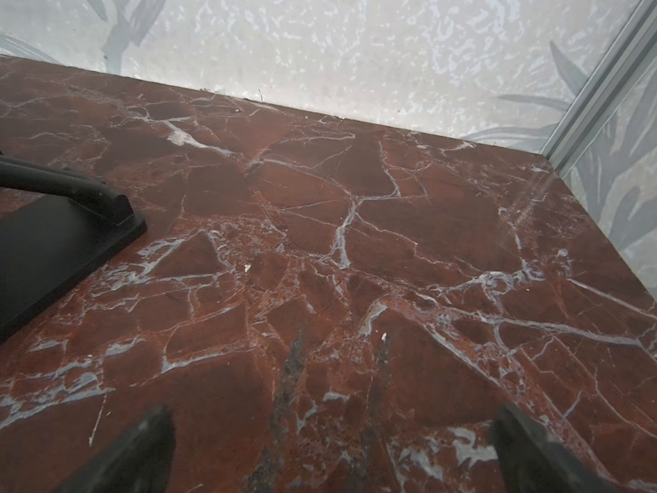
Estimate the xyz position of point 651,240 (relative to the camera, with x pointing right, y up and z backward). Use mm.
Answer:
(341, 7, -339)

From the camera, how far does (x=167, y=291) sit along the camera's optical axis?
0.669ft

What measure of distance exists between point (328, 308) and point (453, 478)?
107mm

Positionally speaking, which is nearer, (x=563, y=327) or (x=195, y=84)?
(x=563, y=327)

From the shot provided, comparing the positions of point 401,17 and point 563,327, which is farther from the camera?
point 401,17

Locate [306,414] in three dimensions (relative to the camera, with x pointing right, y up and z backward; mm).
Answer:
(-12, -82, -172)

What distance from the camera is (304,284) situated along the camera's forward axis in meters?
0.22

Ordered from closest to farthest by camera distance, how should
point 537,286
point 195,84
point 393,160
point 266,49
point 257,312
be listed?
point 257,312 < point 537,286 < point 393,160 < point 266,49 < point 195,84

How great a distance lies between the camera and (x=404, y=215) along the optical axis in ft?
0.96

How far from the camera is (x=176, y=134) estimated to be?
31.4cm

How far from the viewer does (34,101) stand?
0.31 metres

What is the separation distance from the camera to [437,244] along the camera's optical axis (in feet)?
0.90

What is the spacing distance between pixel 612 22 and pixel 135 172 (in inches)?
20.84

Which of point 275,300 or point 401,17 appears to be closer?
point 275,300

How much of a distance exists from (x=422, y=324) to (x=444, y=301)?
29 mm

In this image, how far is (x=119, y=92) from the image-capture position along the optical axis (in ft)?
1.14

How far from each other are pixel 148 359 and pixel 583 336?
29.2 centimetres

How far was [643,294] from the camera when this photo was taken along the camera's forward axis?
28.0cm

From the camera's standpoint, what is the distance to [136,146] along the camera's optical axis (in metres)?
0.29

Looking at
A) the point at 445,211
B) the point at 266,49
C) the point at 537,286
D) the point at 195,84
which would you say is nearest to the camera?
the point at 537,286

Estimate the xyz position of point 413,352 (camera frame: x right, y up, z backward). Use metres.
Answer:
(0.053, -0.062, -0.205)

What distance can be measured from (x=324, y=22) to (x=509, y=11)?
0.21m

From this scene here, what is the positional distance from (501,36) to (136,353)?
0.47 metres
